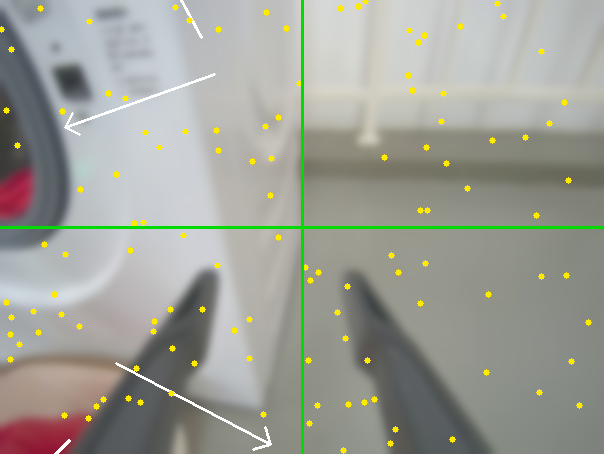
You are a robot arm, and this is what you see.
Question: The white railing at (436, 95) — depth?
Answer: The depth is 107.0cm.

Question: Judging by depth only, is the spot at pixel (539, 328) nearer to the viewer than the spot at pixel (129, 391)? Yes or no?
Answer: No

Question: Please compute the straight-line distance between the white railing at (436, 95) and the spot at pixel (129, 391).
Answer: I'd say 119.7cm.

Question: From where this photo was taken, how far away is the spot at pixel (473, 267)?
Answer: Its depth is about 74.4cm.

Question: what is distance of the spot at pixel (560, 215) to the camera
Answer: It's roughly 90.9cm from the lens.

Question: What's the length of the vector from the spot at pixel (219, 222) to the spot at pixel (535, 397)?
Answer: Somewhere around 56.9cm.

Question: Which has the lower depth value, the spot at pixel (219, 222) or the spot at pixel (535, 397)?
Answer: I'd say the spot at pixel (219, 222).

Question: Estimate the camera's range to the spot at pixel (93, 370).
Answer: Looks like 38.6cm.

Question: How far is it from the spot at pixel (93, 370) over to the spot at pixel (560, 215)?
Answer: About 113.9cm.

